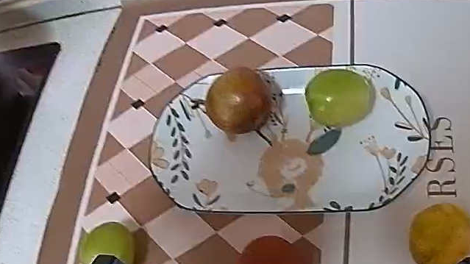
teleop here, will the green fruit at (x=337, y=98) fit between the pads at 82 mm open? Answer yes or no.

Yes

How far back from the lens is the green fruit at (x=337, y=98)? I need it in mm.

417 mm or so.

